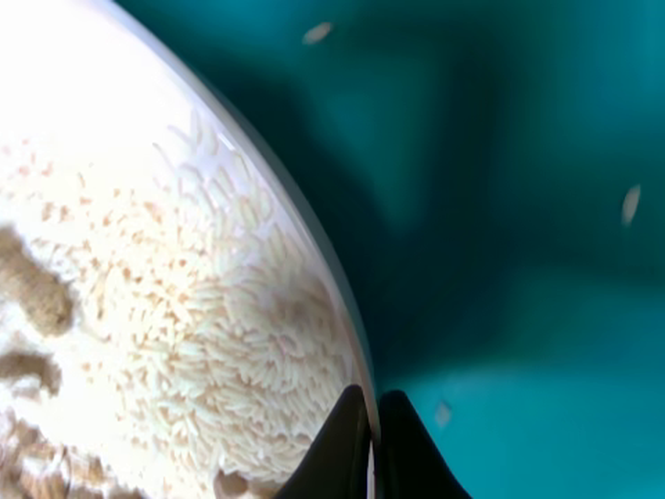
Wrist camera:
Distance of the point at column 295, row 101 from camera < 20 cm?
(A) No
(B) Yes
(B)
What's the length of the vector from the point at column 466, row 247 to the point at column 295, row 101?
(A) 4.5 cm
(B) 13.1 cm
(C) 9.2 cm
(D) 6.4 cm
(A)
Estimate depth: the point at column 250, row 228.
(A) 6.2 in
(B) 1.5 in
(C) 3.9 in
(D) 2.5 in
(C)
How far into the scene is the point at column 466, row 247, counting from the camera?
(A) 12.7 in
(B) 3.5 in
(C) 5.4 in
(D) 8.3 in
(B)
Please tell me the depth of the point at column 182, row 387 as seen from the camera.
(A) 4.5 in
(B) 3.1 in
(A)
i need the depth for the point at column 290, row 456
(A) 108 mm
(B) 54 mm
(A)
